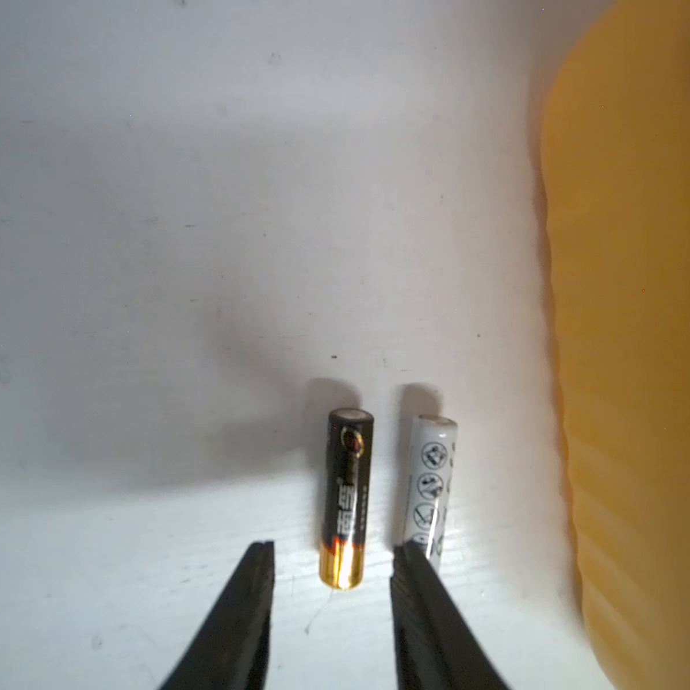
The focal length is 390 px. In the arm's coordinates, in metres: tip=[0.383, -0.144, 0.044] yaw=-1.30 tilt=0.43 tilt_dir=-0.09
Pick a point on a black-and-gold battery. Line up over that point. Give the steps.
Black-and-gold battery: at (344, 509)
Spot straight below the gripper: (325, 513)
Offset right in the picture ≈ 0.006 m
Offset up in the picture ≈ 0.003 m
Picture right, in the arm's axes = (cos(yaw), sin(yaw)) = (cos(-1.30), sin(-1.30)) = (0.267, -0.964)
Picture up, in the arm's axes = (-sin(yaw), cos(yaw)) = (0.964, 0.267)
Move = offset right * picture right + offset up * picture up = 0.006 * (0.267, -0.964) + 0.003 * (0.964, 0.267) = (0.004, -0.005) m
Target = tip + move = (0.383, -0.144) + (0.004, -0.005) = (0.387, -0.149) m
Distance to move = sqrt(0.004^2 + (-0.005)^2) = 0.006 m
Lined up before the move (within 0.02 m)? 0.006 < 0.02, so yes
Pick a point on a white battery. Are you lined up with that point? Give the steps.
White battery: at (431, 478)
Spot straight below the gripper: (325, 513)
Offset right in the picture ≈ 0.033 m
Offset up in the picture ≈ 0.010 m
Picture right, in the arm's axes = (cos(yaw), sin(yaw)) = (cos(-1.30), sin(-1.30)) = (0.267, -0.964)
Picture up, in the arm's axes = (-sin(yaw), cos(yaw)) = (0.964, 0.267)
Move = offset right * picture right + offset up * picture up = 0.033 * (0.267, -0.964) + 0.010 * (0.964, 0.267) = (0.018, -0.029) m
Target = tip + move = (0.383, -0.144) + (0.018, -0.029) = (0.401, -0.173) m
Distance to move = sqrt(0.018^2 + (-0.029)^2) = 0.034 m
Lined up (within 0.02 m)? 0.034 >= 0.02, so no
